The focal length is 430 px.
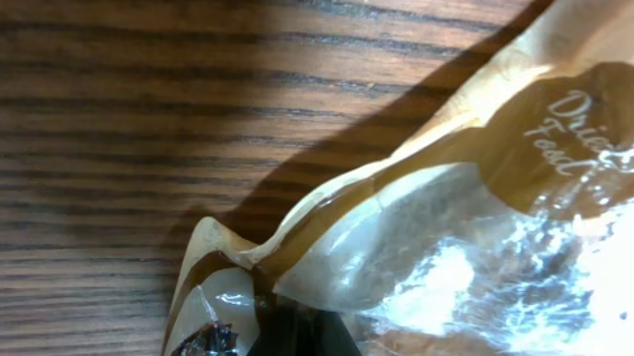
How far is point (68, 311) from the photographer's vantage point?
8.5 centimetres

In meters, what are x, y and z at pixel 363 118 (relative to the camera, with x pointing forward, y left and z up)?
(0.076, -0.008, 0.011)

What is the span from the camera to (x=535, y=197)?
7.5 cm

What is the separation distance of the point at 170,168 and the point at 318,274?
3.3cm

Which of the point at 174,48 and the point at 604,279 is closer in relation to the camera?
the point at 174,48

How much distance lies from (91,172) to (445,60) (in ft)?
0.21

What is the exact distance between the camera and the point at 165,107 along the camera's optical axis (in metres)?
0.07

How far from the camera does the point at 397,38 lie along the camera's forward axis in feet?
0.23

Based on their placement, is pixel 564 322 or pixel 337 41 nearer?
pixel 337 41

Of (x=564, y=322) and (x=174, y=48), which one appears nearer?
(x=174, y=48)

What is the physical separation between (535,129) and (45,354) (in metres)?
0.11

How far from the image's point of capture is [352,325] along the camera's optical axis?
8.7 centimetres

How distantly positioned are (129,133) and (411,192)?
0.05 m

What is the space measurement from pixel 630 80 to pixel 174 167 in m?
0.08

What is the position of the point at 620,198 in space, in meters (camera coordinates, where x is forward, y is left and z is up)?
(0.077, -0.054, -0.004)

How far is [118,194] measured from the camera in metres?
0.07

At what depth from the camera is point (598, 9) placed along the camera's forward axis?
0.223 ft

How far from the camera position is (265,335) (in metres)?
0.08

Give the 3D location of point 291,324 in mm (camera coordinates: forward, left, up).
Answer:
(81, 5, -28)

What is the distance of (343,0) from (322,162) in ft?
0.09

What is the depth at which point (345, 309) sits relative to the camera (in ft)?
0.28
